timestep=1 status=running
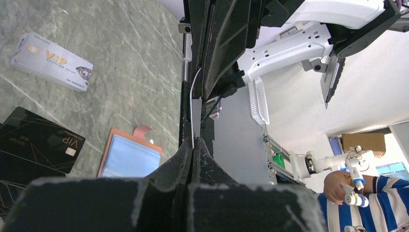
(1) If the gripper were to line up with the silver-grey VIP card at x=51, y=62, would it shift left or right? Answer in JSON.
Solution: {"value": "left"}
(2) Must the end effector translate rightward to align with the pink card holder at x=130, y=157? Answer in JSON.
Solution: {"value": false}
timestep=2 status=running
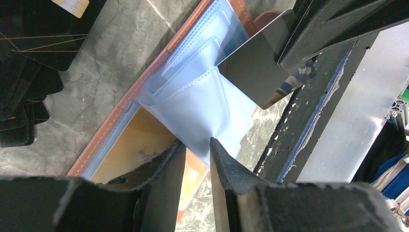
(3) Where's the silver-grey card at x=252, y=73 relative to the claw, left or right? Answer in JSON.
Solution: {"value": "right"}
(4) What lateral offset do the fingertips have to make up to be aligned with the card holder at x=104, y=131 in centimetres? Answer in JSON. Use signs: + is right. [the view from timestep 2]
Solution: {"right_cm": -5.1}
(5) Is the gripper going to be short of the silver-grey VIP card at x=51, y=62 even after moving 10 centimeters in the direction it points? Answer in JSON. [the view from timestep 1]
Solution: {"value": true}
